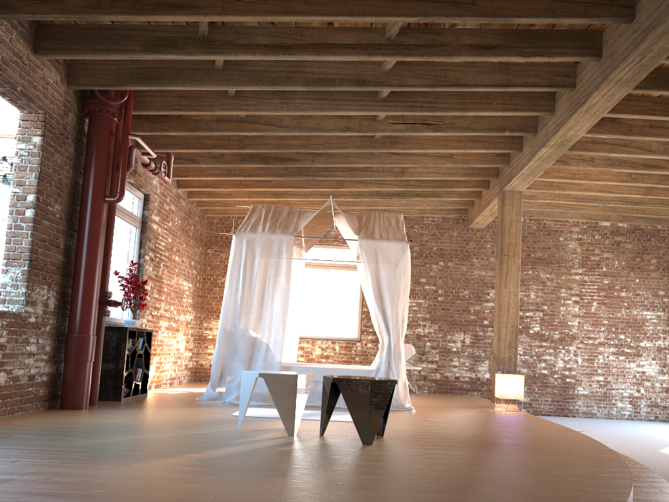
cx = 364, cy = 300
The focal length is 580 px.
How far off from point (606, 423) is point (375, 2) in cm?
804

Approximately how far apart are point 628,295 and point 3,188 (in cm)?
1592

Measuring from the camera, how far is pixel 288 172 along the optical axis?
8.50m

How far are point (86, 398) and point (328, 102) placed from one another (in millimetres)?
3891

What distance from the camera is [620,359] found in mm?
10771

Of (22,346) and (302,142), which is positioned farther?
(302,142)

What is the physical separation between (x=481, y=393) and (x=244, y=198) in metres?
5.52

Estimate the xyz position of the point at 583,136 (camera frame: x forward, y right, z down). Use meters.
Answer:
(7.42, 2.83, -2.11)

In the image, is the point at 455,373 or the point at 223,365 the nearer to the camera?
the point at 223,365

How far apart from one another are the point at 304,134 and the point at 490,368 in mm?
5902

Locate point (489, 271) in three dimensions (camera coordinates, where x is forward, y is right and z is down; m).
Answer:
(10.87, 2.38, -0.55)

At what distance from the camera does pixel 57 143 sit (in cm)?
541

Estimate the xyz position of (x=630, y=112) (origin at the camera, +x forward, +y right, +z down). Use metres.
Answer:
(6.24, 2.89, -2.04)

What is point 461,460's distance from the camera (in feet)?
12.7

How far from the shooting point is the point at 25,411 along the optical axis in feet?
16.8

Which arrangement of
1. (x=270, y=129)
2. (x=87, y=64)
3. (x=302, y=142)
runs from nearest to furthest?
(x=87, y=64), (x=270, y=129), (x=302, y=142)

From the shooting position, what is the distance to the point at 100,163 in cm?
576

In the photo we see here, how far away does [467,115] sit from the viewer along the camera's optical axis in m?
6.80

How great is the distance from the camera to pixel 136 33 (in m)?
4.98

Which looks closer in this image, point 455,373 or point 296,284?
point 296,284

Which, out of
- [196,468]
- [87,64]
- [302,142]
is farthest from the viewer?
[302,142]

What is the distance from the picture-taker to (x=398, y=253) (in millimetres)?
7290

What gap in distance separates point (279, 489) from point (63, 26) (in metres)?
4.51
